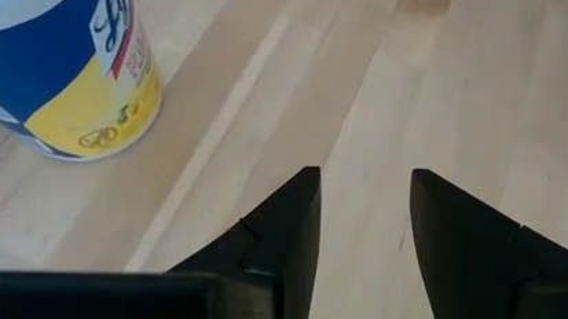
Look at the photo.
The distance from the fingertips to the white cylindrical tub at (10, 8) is 16 cm.
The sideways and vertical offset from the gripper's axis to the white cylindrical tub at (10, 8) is 14 cm left and 3 cm up.
